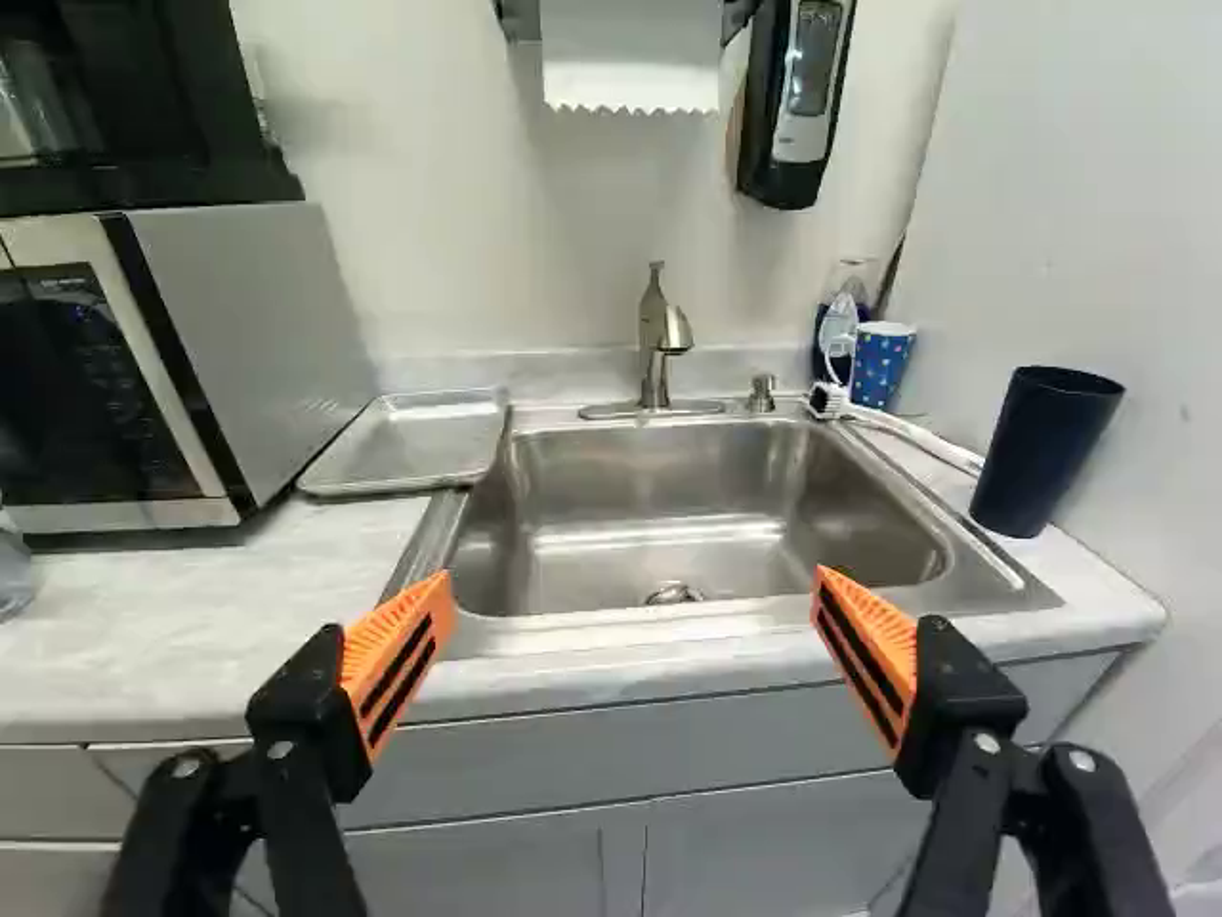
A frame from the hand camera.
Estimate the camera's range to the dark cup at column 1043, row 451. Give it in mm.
441 mm
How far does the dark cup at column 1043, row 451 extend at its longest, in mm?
183 mm
